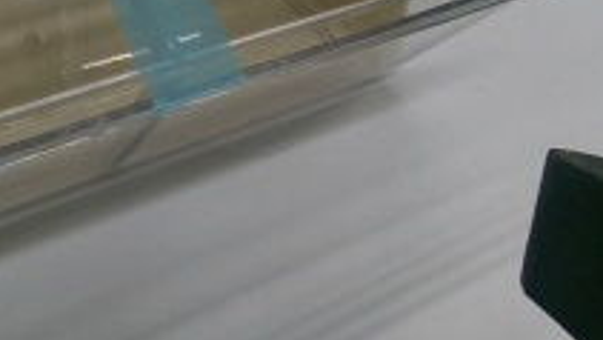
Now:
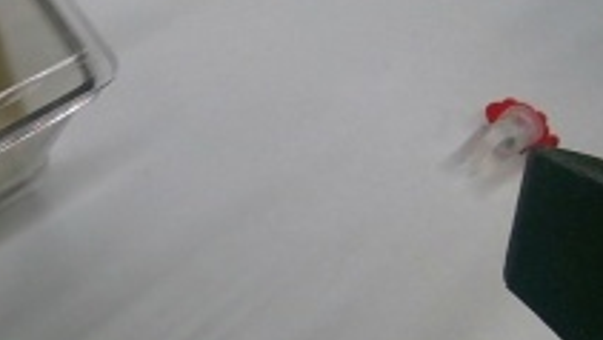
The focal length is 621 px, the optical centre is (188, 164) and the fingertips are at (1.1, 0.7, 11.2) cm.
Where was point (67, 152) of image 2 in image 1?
[435, 54]
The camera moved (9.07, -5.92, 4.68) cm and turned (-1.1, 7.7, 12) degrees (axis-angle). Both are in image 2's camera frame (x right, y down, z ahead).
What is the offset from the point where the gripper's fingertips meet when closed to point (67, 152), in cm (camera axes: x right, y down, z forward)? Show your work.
Same point in image 1: (435, 54)
Lens distortion: small
With the camera's turn undone = (435, 54) rotated by (1.1, -7.7, -12) degrees = (316, 8)
Disparity in x = 316 − 67 = 249 px
Pixels from centre = 316 − 188 = 128 px
Depth = (focal length × move right − pixels from centre × move ahead) ÷ disparity = (621 × 9.07 − 128 × 4.68) ÷ 249 = (5632.47 − 599.04) ÷ 249 = 5033.43 ÷ 249 = 20.2 cm
Right of the camera = (x − centre x) × depth ÷ focal length = (67 − 188) × 20.2 ÷ 621 = -3.9 cm
Down from the camera = (y − centre y) × depth ÷ focal length = (152 − 164) × 20.2 ÷ 621 = -0.4 cm
Offset = (right, down, depth) − fingertips = (-3.9, -0.4, 20.2) − (1.1, 0.7, 11.2) = (-5.0, -1.1, 9.0) cm
Between the fingers? no
